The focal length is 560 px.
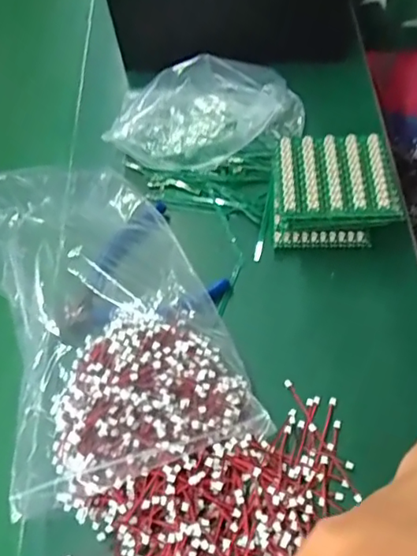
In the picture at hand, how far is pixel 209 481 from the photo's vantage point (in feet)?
1.15

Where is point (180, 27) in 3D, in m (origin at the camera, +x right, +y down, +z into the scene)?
(-0.027, -0.252, 0.587)

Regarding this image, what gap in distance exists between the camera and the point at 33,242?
0.38 meters

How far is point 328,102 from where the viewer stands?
65.2 centimetres

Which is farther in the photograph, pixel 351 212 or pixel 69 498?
pixel 351 212

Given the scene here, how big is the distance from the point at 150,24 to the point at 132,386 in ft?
1.27

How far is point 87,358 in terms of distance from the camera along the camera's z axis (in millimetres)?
380

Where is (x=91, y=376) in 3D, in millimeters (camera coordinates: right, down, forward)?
(-74, 63, 363)

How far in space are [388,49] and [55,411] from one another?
1109mm

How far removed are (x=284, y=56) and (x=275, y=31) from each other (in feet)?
0.10

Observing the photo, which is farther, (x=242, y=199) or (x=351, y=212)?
(x=242, y=199)

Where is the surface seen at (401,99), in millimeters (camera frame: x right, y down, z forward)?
(483, -445, 1398)

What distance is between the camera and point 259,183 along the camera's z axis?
509 millimetres

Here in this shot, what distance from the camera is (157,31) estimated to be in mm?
587

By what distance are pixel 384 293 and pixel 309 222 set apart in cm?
8.4

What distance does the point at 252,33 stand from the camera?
1.932 ft

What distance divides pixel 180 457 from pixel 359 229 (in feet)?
0.76

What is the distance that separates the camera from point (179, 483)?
341 mm

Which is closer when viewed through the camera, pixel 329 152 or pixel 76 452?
pixel 76 452

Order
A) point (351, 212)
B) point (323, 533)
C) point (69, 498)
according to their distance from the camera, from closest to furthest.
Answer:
point (323, 533), point (69, 498), point (351, 212)

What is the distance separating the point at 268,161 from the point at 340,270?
0.13 m

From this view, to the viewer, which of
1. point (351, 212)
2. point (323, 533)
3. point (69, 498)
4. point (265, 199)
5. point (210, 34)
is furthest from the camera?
point (210, 34)

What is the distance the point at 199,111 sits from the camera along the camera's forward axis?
0.53m
